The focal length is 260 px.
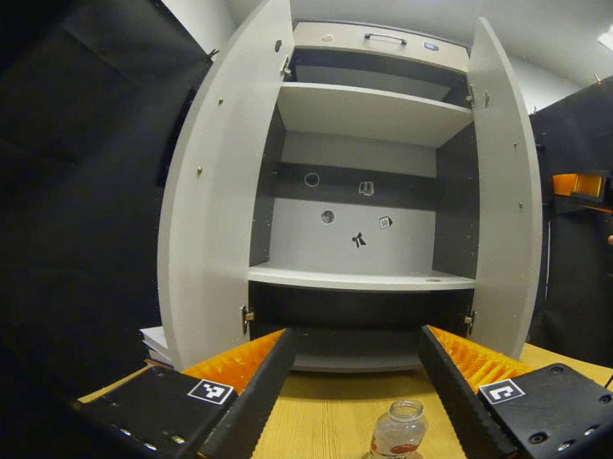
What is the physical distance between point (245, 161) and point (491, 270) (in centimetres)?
47.8

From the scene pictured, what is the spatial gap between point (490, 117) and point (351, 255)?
1.766ft

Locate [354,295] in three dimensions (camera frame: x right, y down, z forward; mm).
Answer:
(128, 212, 683)

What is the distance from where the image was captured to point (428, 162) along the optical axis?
0.689 m

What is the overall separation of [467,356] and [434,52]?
0.740 meters

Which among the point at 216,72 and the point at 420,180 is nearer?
the point at 216,72

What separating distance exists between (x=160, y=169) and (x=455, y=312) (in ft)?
3.305

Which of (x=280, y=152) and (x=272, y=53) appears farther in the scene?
(x=280, y=152)

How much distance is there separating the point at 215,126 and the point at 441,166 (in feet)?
2.093

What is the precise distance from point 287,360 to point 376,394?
1.653ft

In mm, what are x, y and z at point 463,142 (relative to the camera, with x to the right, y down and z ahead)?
(382, -250, 515)

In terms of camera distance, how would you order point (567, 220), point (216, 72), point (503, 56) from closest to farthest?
point (216, 72), point (503, 56), point (567, 220)

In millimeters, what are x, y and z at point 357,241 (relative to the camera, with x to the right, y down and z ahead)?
(143, 39, 708)

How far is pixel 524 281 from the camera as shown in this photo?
0.277 metres

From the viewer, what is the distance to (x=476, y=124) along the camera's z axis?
0.428m

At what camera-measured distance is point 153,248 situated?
75.1cm

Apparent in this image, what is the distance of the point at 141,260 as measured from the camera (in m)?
0.700

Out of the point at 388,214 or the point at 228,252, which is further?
the point at 388,214

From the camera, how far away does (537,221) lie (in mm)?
266

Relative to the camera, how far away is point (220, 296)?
0.312 meters

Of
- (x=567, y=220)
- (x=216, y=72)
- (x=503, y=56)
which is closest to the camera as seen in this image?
(x=216, y=72)

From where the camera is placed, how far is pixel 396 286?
429 millimetres

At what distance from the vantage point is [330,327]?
665 millimetres
